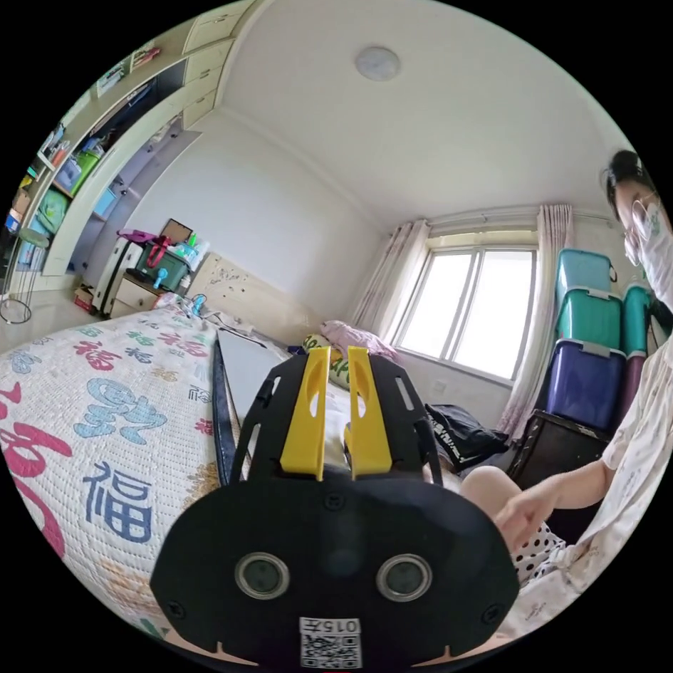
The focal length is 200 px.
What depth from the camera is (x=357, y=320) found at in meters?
2.972

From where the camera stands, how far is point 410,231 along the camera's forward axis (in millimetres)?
2898

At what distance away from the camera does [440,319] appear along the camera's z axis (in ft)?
7.901

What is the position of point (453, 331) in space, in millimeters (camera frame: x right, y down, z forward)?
(1408, -71, 2173)

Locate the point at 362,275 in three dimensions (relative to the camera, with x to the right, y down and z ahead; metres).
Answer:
(0.460, -1.075, 3.402)

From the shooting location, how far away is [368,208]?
3126mm

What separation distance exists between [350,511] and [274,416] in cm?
4.8

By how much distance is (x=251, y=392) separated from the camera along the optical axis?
61.5 cm

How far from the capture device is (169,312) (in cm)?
112.2

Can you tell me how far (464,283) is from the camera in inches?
89.60

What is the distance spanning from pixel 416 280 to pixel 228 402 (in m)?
2.966

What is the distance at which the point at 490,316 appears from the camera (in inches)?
74.06

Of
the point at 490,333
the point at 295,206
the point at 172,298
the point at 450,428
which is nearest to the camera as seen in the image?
the point at 450,428

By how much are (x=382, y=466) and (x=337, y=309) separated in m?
3.207

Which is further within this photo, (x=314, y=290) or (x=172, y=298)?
(x=314, y=290)

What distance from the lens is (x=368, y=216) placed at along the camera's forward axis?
3.263 m

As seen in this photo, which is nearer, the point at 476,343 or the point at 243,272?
the point at 476,343

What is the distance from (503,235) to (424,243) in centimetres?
122.3

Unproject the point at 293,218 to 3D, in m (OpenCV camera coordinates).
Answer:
(-0.631, -1.748, 2.636)

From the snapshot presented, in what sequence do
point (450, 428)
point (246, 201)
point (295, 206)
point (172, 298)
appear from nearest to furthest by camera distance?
point (450, 428), point (172, 298), point (246, 201), point (295, 206)

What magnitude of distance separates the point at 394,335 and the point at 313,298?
131.2 cm

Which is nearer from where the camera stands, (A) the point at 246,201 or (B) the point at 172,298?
(B) the point at 172,298

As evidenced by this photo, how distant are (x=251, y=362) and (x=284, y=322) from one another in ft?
5.856
